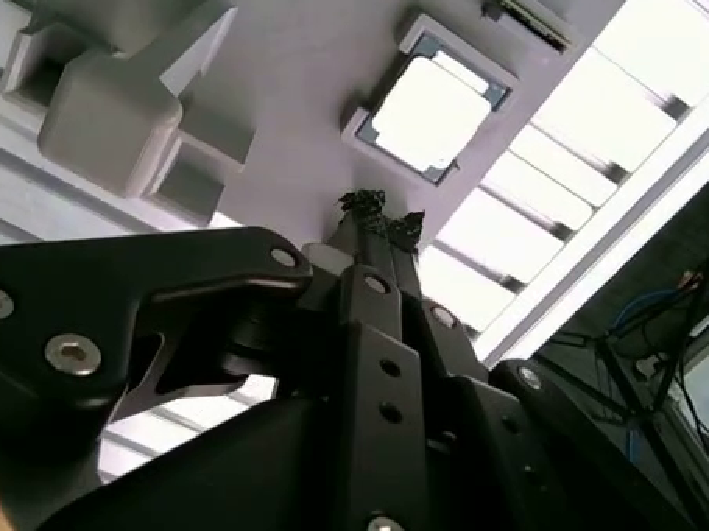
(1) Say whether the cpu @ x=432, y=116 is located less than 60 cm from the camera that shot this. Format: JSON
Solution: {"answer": true}
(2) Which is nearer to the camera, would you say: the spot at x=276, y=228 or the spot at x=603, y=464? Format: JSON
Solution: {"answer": "spot at x=603, y=464"}
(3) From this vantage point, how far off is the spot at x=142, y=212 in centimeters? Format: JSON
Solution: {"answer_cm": 32.7}
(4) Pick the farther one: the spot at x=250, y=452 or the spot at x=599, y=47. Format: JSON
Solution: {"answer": "spot at x=599, y=47"}
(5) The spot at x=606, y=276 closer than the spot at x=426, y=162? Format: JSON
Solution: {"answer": false}
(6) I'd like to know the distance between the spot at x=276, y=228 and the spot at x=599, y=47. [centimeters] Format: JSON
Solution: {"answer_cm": 17.7}
